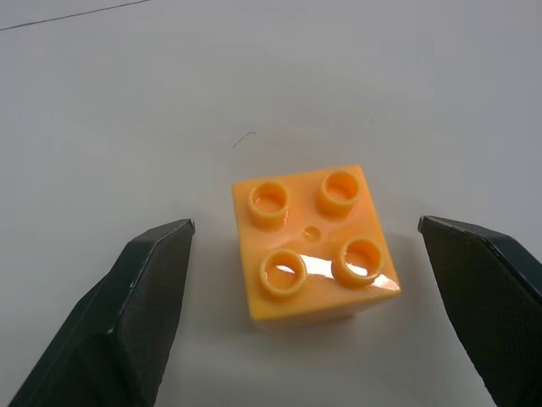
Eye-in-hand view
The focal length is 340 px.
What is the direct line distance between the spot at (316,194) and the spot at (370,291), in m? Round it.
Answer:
0.03 m.
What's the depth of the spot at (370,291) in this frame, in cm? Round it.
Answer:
7 cm.
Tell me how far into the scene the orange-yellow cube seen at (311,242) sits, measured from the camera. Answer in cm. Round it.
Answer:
8 cm.
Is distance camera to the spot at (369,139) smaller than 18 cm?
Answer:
Yes.
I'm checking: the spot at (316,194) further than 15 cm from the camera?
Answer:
No.
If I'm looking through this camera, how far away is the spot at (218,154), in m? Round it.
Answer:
0.12 m.
